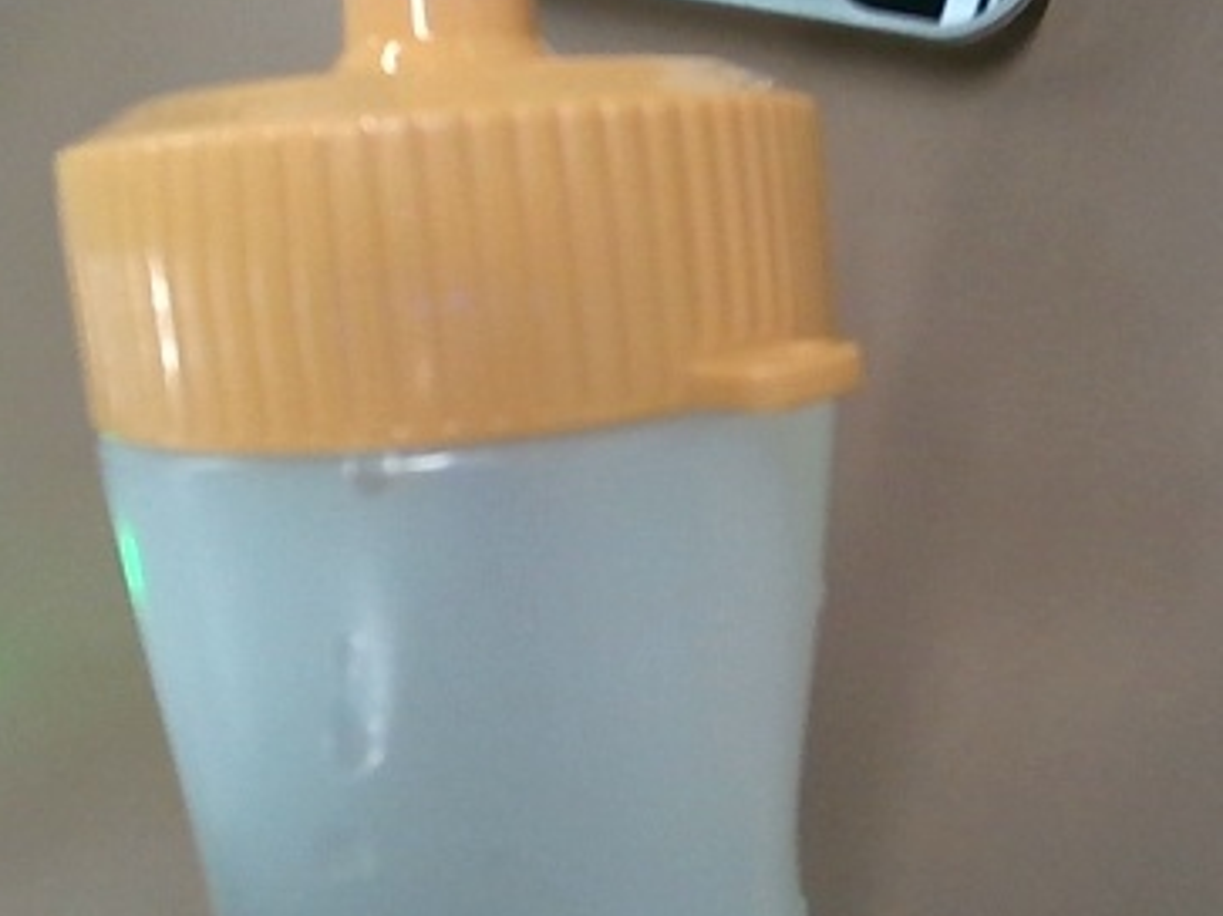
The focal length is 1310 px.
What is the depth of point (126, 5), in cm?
46.1
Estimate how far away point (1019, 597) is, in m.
0.28
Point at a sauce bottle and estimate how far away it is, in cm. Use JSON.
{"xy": [493, 739], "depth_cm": 9.0}
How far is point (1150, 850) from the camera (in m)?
0.27
